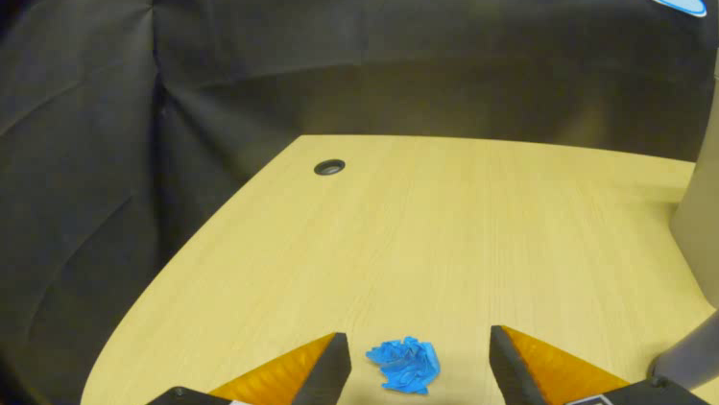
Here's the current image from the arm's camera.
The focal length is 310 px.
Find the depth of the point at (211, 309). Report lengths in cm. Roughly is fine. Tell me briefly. In camera coordinates, the point at (211, 309) has a depth of 32 cm.
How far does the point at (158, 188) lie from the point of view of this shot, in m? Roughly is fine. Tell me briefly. Seen from the camera, the point at (158, 188) lies at a depth of 0.78 m.
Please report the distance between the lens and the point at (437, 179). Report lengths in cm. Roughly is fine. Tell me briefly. Looking through the camera, the point at (437, 179) is about 46 cm away.
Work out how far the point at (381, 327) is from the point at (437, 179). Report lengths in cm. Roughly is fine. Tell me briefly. The distance separating the point at (381, 327) and the point at (437, 179) is roughly 28 cm.
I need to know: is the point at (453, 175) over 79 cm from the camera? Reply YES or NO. NO.
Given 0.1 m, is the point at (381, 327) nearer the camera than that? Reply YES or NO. NO.
